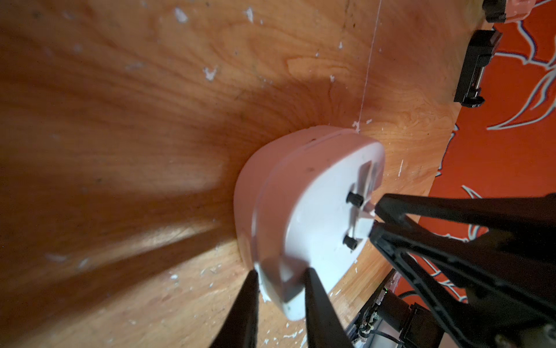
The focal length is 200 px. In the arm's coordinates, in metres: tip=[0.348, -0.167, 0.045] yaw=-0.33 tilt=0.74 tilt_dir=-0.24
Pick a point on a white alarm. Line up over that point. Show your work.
White alarm: at (303, 211)
Where the gripper would land: (281, 278)
Gap right in the image: about 0.008 m
Gap up in the image: about 0.036 m
Image right, in the arm's axes = (cos(yaw), sin(yaw)) = (cos(-0.33), sin(-0.33)) = (0.946, -0.324)
Image up, in the arm's axes = (-sin(yaw), cos(yaw)) = (0.324, 0.946)
Move = gap right * image right + gap up * image up = 0.008 * (0.946, -0.324) + 0.036 * (0.324, 0.946) = (0.019, 0.031) m
Target = tip + move = (0.348, -0.167) + (0.019, 0.031) = (0.367, -0.136) m
Length of the move = sqrt(0.019^2 + 0.031^2) = 0.036 m
Lined up to begin with (within 0.02 m)? 0.036 >= 0.02, so no
